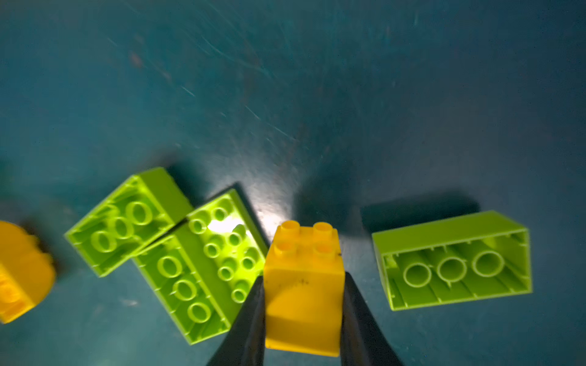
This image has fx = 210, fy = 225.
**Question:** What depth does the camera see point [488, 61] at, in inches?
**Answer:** 3.9in.

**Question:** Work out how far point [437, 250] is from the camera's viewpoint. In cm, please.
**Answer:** 10.4cm.

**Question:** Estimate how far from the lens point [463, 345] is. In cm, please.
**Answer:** 13.4cm.

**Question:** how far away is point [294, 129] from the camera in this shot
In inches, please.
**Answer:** 4.6in.

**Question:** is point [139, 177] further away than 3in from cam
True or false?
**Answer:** True.

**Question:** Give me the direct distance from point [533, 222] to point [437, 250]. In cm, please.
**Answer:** 6.2cm.

